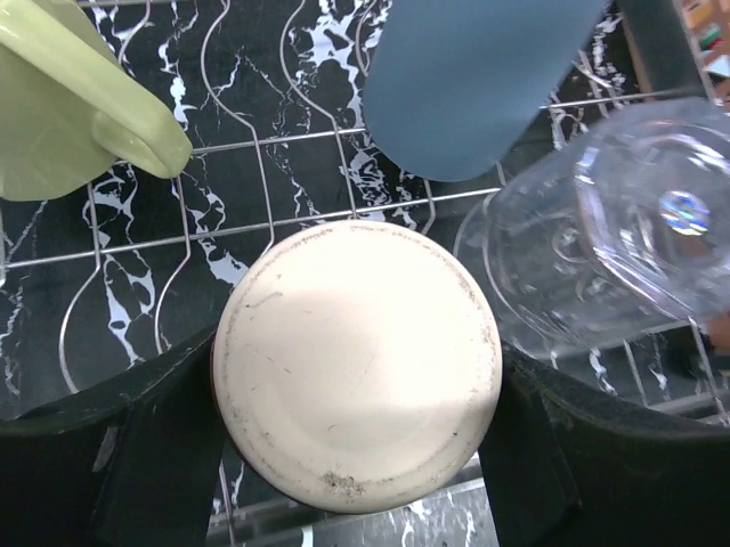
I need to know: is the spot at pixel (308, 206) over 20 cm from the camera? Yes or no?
Yes

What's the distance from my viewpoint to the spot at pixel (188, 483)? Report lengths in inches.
4 in

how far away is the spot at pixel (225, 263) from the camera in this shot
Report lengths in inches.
10 in

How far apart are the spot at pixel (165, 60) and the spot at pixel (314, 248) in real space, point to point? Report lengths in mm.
224 mm

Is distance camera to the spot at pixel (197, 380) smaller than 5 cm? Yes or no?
No

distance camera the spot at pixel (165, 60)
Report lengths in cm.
26 cm

